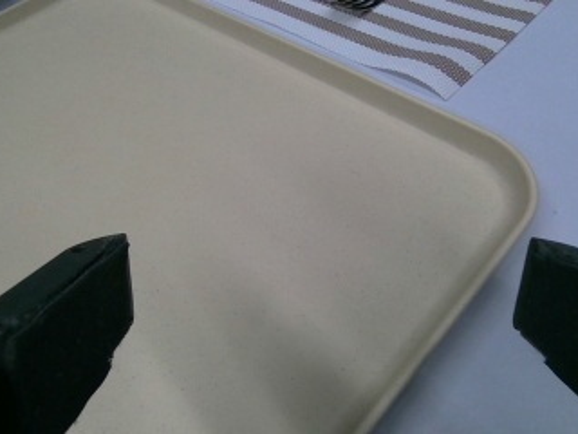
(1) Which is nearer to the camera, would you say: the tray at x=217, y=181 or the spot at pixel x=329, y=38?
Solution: The tray at x=217, y=181, by the look of it.
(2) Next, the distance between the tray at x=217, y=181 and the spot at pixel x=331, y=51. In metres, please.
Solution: Roughly 0.113 metres.
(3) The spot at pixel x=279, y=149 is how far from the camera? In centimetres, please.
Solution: That's 19.7 centimetres.
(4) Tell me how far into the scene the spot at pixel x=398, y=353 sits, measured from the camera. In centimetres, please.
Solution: Estimated at 13.7 centimetres.
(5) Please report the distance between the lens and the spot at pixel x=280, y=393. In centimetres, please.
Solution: Maybe 13.6 centimetres.
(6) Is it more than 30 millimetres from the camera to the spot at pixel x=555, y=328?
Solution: yes
